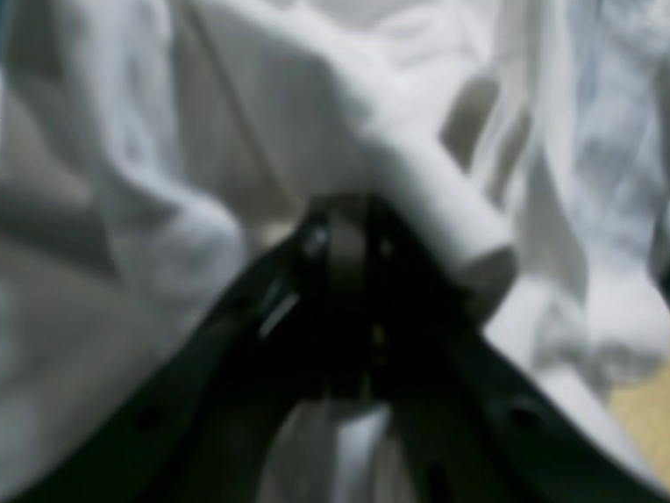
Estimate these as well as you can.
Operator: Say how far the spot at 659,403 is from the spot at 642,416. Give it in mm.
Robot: about 65 mm
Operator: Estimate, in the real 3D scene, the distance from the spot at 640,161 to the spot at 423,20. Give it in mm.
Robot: about 115 mm
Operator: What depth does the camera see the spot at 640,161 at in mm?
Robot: about 210 mm
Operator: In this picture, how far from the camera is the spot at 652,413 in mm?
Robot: about 1076 mm
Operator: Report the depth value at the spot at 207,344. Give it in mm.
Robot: about 76 mm
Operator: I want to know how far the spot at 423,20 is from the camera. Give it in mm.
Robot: about 199 mm
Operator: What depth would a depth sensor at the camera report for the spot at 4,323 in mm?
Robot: about 131 mm
